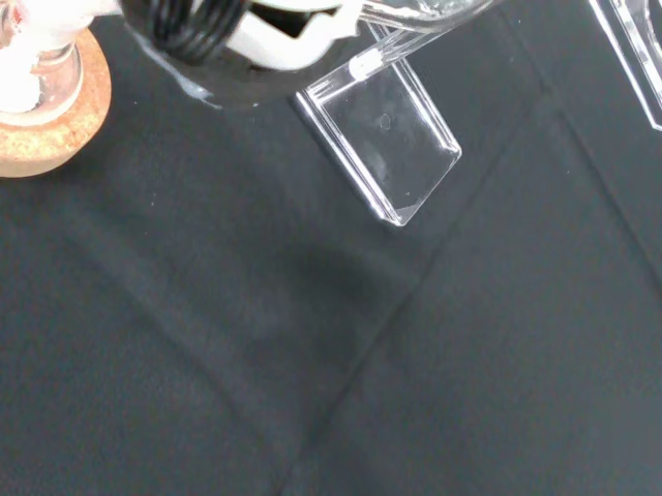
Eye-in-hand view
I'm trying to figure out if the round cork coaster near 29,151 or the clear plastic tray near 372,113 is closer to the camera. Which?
round cork coaster
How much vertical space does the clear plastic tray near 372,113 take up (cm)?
4.9
